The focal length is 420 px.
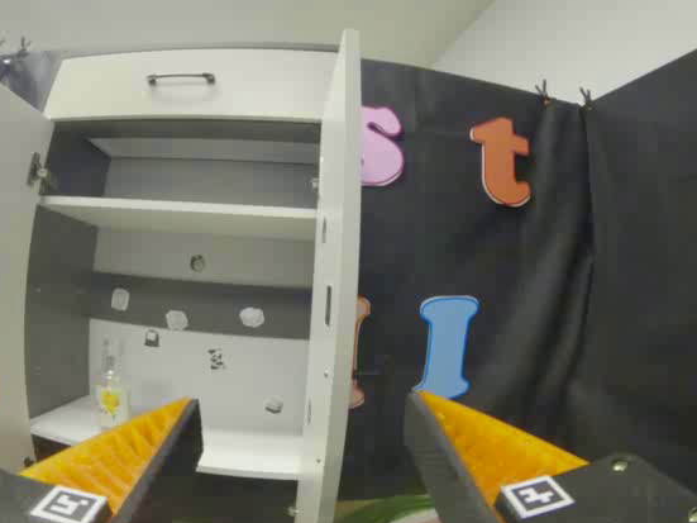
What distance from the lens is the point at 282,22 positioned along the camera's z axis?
2153 mm

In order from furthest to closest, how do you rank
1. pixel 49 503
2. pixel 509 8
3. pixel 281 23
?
1. pixel 281 23
2. pixel 509 8
3. pixel 49 503

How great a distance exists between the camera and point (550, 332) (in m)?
1.010

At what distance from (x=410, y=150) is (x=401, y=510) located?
3.172 feet

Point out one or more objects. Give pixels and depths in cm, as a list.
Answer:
- bottle (110, 388): 60.7 cm

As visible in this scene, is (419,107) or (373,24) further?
(373,24)

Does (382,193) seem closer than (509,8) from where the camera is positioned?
Yes

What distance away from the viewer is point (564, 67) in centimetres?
130.7

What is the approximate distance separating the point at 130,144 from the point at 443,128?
2.544ft

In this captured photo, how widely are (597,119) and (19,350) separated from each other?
160.5 centimetres

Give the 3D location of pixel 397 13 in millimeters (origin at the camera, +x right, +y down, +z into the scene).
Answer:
(370, -1747, 2097)

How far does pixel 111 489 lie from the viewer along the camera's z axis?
0.077 m

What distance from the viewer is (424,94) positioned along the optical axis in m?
1.021

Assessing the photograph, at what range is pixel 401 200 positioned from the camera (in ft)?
3.186

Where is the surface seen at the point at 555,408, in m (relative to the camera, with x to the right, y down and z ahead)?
(0.615, 0.488, 1.002)

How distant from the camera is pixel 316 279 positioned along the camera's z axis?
0.554m

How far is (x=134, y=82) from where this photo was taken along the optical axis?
53.8cm

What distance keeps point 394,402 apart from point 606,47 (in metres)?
1.518
